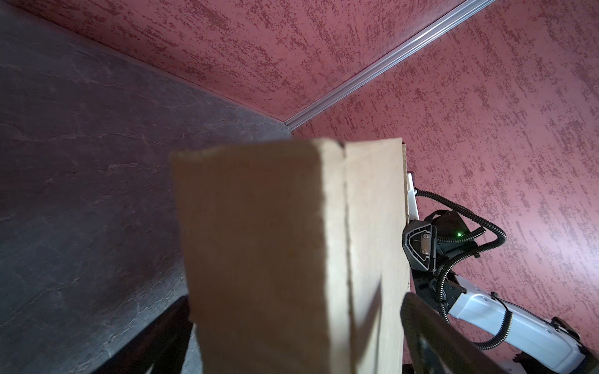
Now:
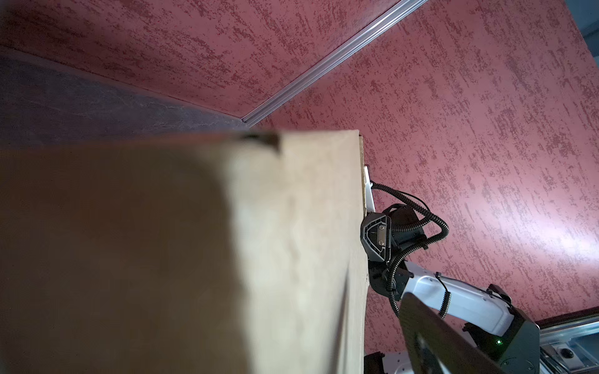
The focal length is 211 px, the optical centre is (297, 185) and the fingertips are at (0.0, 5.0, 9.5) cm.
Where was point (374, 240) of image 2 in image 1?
[417, 248]
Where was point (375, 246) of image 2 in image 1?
[418, 254]
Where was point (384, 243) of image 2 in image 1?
[428, 252]
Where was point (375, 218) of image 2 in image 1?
[418, 225]
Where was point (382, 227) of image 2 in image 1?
[426, 235]
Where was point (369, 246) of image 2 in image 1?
[411, 254]
